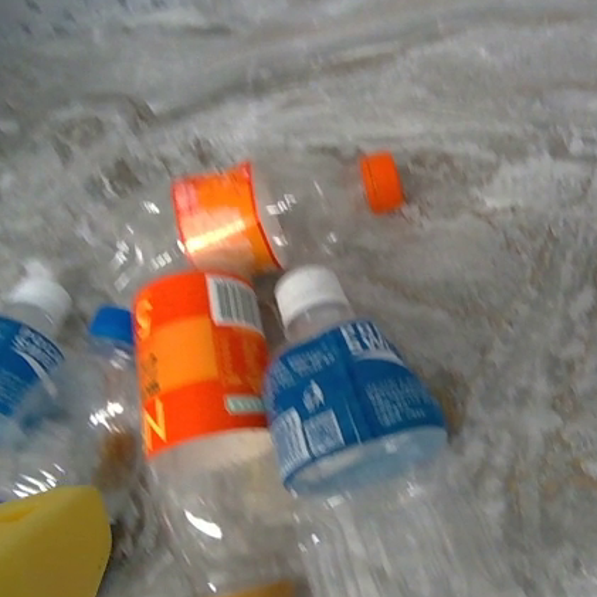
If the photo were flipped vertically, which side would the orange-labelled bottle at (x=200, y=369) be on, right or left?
left
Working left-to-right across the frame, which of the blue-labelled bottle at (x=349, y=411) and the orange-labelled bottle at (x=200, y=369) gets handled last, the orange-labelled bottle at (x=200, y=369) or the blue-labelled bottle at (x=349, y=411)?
the blue-labelled bottle
